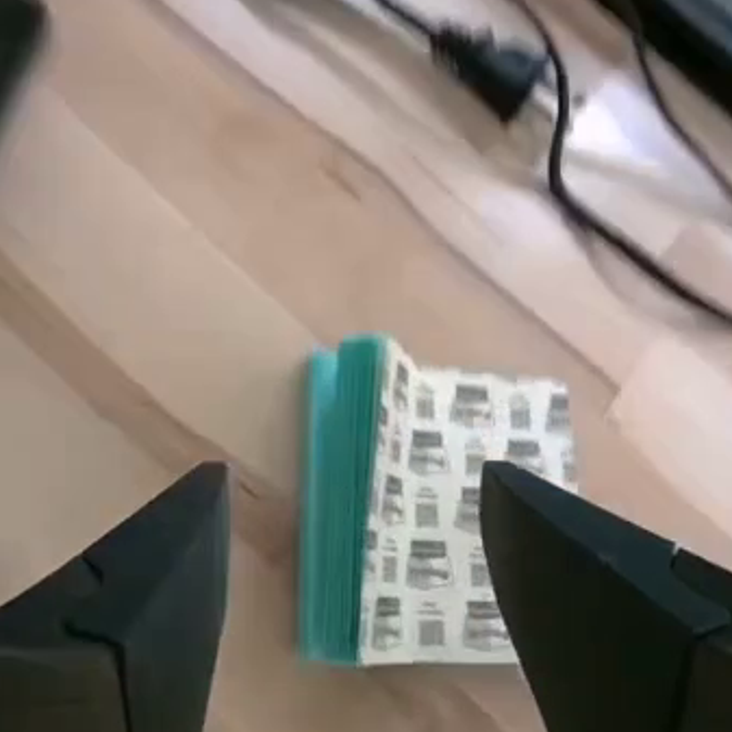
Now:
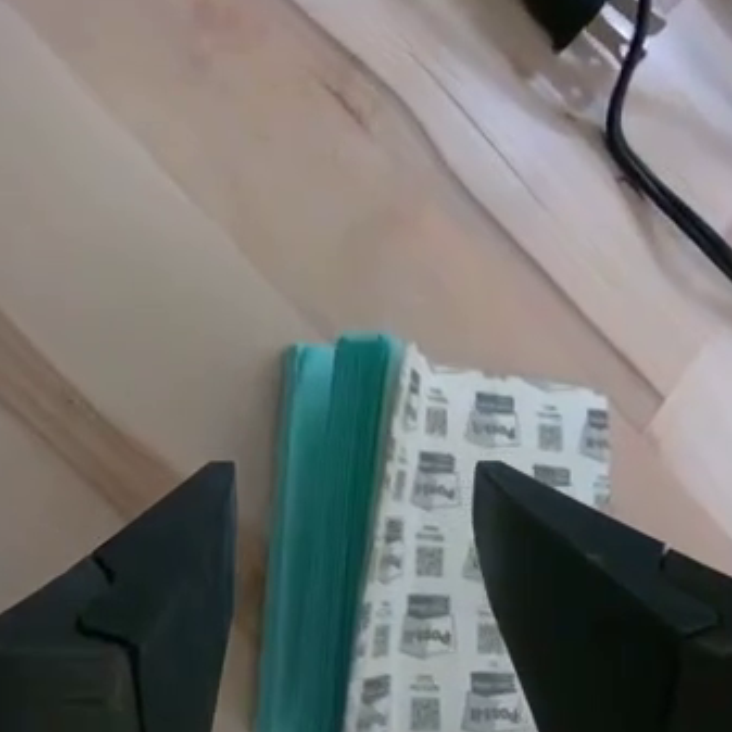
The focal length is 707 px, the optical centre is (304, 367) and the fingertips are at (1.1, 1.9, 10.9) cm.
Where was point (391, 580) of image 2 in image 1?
[395, 524]
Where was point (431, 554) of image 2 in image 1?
[427, 509]
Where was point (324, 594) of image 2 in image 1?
[343, 535]
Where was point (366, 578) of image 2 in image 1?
[371, 523]
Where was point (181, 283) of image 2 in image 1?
[222, 315]
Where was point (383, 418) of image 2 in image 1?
[376, 397]
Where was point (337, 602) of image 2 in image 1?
[353, 540]
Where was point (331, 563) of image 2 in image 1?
[344, 516]
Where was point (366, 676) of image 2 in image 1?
[378, 594]
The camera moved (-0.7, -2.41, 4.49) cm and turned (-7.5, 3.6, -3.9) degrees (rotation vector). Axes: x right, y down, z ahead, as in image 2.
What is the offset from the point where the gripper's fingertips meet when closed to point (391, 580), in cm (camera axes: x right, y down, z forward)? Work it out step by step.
Same point in image 1: (395, 524)
Lens distortion: small
With the camera's turn undone = (395, 524) rotated by (7.5, -3.6, 3.9) degrees = (341, 433)
Shift in y = 433 - 580 = -147 px
Pixels from centre = 433 - 367 = 66 px
Depth = (focal length · move down - pixels from centre · move ahead) / shift = (707 · (-2.41) - 66 · 4.49) / (-147) = (-1703.87 - 296.34) / (-147) = -2000.21 / (-147) = 13.6 cm
Right of the camera = (x - centre x) · depth / focal length = (391 - 304) · 13.6 / 707 = 1.7 cm
Down from the camera = (y - centre y) · depth / focal length = (580 - 367) · 13.6 / 707 = 4.1 cm
Offset = (right, down, depth) - fingertips = (1.7, 4.1, 13.6) - (1.1, 1.9, 10.9) = (0.6, 2.2, 2.7) cm
Is that point where the fingertips would close? no
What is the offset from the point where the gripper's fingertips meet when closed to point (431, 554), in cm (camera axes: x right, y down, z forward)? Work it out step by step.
Same point in image 1: (427, 509)
Lens distortion: small
With the camera's turn undone = (427, 509) rotated by (7.5, -3.6, 3.9) degrees = (373, 420)
Shift in y = 420 - 554 = -134 px
Pixels from centre = 420 - 367 = 53 px
Depth = (focal length · move down - pixels from centre · move ahead) / shift = (707 · (-2.41) - 53 · 4.49) / (-134) = (-1703.87 - 237.97) / (-134) = -1941.84 / (-134) = 14.5 cm
Right of the camera = (x - centre x) · depth / focal length = (431 - 304) · 14.5 / 707 = 2.6 cm
Down from the camera = (y - centre y) · depth / focal length = (554 - 367) · 14.5 / 707 = 3.8 cm
Offset = (right, down, depth) - fingertips = (2.6, 3.8, 14.5) - (1.1, 1.9, 10.9) = (1.5, 1.9, 3.6) cm
Is that point where the fingertips would close? no
